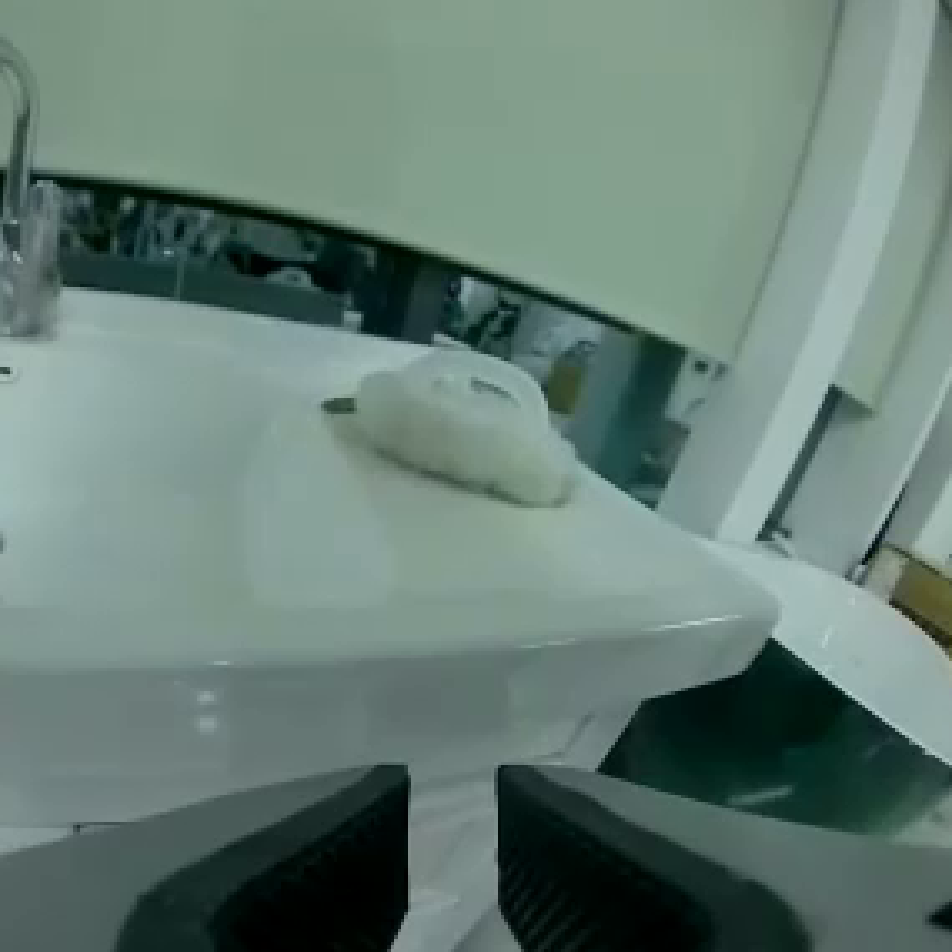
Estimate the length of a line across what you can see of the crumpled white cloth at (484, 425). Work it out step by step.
Physical size ~ 16.7 cm
Endpoints: (359, 384), (571, 454)
Size in pixels = sqrt((571 - 359)**2 + (454 - 384)**2) = 223 px
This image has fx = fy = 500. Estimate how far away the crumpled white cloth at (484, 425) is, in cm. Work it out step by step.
Depth = focal length * physical size / size in pixels = 500 * 16.7 / 223 = 37.4 cm
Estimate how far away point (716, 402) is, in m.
1.123
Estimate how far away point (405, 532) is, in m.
0.283
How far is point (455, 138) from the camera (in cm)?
62.6
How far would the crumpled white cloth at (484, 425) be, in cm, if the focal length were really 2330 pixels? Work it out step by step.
Depth = focal length * physical size / size in pixels = 2330 * 16.7 / 223 = 174.5 cm
